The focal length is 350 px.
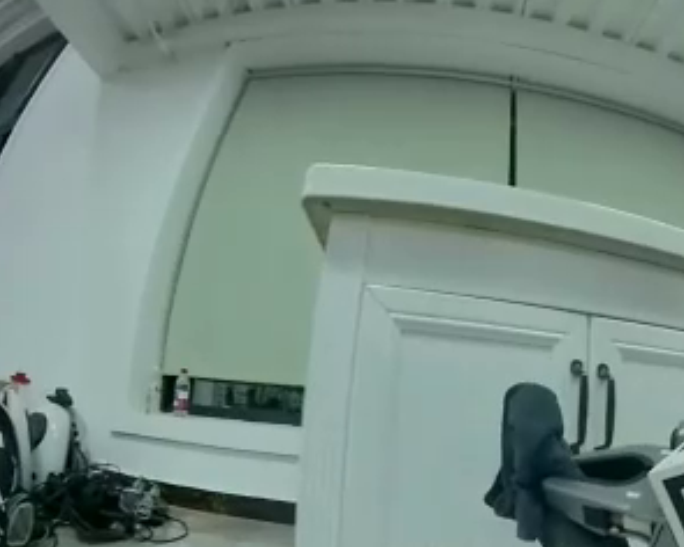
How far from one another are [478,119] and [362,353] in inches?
77.12

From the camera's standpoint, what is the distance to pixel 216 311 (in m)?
1.784

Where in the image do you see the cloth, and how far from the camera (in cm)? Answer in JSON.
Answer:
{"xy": [527, 462], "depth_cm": 20.8}

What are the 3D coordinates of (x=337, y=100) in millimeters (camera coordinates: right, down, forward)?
(-65, -1016, 2144)

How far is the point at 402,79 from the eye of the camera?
2.129 metres

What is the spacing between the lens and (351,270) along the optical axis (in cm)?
41.8

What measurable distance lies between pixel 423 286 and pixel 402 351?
0.260ft

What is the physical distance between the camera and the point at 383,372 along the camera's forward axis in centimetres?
37.0

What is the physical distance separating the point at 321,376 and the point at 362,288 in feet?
0.358

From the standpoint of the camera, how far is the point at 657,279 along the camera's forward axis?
360 millimetres

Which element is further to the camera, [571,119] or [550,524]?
[571,119]

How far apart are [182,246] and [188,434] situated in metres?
0.980

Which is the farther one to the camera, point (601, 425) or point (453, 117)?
point (453, 117)

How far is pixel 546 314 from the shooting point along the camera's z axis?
367 mm

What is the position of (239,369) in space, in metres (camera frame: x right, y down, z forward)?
(-0.487, 0.422, 1.644)

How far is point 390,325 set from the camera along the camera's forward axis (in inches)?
15.26

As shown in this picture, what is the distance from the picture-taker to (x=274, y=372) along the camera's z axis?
5.247 feet
